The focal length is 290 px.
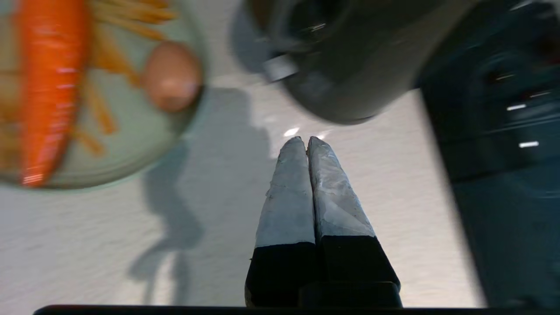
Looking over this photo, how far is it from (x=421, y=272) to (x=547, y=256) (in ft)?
0.566

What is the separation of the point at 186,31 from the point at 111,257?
20.2 cm

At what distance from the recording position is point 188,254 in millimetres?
220

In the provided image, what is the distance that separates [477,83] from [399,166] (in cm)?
17.0

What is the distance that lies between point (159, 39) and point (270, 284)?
25.9cm

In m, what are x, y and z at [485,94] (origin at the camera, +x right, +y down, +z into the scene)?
(0.254, -0.082, 0.349)

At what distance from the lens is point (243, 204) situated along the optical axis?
9.43 inches

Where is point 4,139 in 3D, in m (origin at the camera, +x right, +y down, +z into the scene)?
(-0.203, -0.015, 0.206)

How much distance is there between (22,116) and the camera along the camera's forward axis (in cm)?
19.8

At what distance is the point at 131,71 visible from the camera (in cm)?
24.6

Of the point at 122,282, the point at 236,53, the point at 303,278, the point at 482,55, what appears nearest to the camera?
the point at 303,278

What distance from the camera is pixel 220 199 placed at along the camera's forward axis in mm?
236

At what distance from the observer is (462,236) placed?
0.293 meters

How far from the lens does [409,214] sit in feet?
0.924

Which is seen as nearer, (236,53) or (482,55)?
(236,53)

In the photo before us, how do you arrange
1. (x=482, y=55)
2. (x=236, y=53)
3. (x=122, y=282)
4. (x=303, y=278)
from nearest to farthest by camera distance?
(x=303, y=278)
(x=122, y=282)
(x=236, y=53)
(x=482, y=55)

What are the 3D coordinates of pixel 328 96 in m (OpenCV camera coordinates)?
(0.040, -0.054, 0.242)

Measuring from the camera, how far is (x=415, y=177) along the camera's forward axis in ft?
0.961

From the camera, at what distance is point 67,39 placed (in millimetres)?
208

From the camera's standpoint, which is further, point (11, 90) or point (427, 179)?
point (427, 179)

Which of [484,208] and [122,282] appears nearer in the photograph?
[122,282]

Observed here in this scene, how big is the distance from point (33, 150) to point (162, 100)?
0.305 ft

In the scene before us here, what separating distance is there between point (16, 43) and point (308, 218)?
280mm
